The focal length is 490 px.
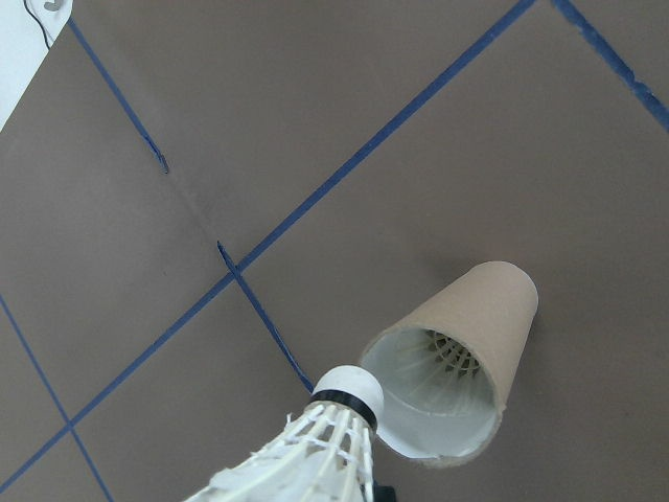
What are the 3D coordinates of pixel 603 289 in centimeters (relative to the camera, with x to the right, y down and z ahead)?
(21.4, 2.3, 39.0)

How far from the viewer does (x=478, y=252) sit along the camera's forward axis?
16.93 inches

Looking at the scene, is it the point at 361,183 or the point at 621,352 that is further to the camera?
the point at 361,183

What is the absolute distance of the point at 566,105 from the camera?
15.21 inches

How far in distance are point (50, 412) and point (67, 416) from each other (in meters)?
0.04

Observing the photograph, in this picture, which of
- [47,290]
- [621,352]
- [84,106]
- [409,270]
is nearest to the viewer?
[621,352]

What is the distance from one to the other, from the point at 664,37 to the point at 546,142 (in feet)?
0.34

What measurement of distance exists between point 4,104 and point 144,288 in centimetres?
41.3

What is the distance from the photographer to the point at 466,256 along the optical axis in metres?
0.43

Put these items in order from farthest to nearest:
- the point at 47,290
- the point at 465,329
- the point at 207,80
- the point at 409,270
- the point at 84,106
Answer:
the point at 47,290 > the point at 84,106 > the point at 207,80 > the point at 409,270 > the point at 465,329

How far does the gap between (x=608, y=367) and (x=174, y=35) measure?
1.789 ft

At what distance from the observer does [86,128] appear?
629 mm

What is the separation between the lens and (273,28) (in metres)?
0.49

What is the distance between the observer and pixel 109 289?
64.3cm

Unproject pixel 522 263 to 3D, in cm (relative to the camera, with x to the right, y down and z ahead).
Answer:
(15.9, 0.2, 41.5)

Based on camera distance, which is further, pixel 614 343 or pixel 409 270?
pixel 409 270

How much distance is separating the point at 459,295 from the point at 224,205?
333 millimetres

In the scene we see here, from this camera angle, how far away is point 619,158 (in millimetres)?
374

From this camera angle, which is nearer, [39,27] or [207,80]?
[207,80]

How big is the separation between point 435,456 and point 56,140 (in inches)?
25.43

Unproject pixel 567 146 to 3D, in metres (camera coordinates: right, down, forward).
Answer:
(0.185, -0.090, 0.389)

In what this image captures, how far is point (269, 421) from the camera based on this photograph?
0.55 metres

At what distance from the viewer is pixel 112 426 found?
0.67 metres
